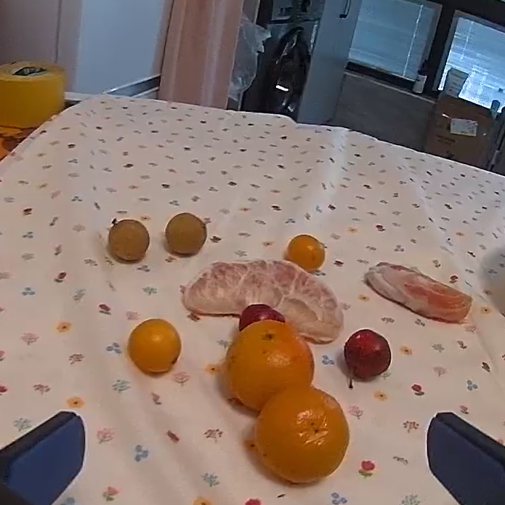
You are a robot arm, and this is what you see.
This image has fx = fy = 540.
Along the camera's depth axis, the small red fruit at x=365, y=353 relative to the yellow tape roll at x=27, y=94 is closer.
To place the yellow tape roll at x=27, y=94 at the small red fruit at x=365, y=353, the robot would have to move it horizontally to the right in the image.
Looking at the image, the small red fruit at x=365, y=353 is positioned relative to the yellow tape roll at x=27, y=94 in this vertical direction: down.
